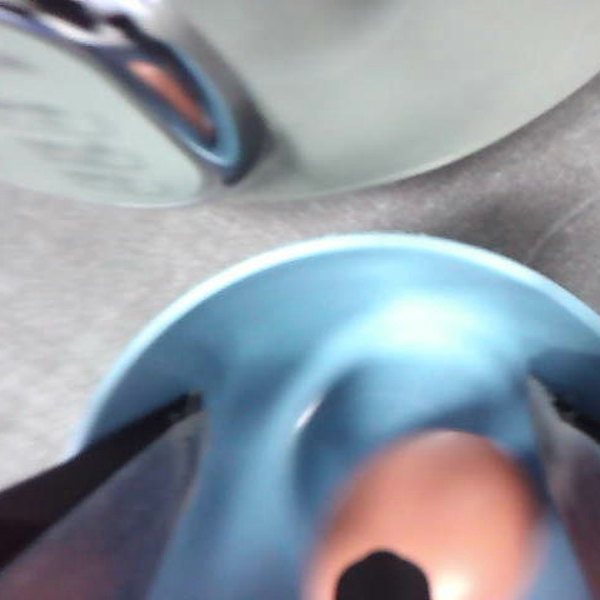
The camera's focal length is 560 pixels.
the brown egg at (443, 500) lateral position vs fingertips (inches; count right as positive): +0.6
